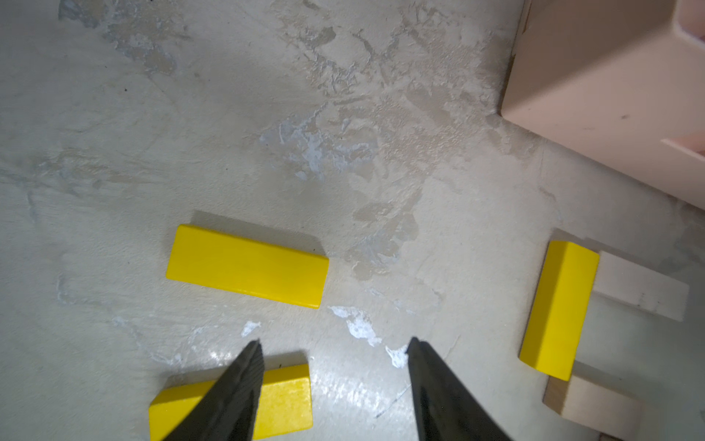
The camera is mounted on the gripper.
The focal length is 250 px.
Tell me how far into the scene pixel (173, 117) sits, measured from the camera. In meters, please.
Roughly 0.158 m from the viewpoint.
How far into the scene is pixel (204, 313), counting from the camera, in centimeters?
I'd say 15.7 cm.
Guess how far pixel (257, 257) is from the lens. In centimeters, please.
I'd say 14.8 cm.
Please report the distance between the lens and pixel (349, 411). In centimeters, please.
Approximately 16.7 cm.
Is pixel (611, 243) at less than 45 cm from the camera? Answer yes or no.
yes
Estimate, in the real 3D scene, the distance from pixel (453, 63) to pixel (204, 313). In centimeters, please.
Around 24.2 cm.
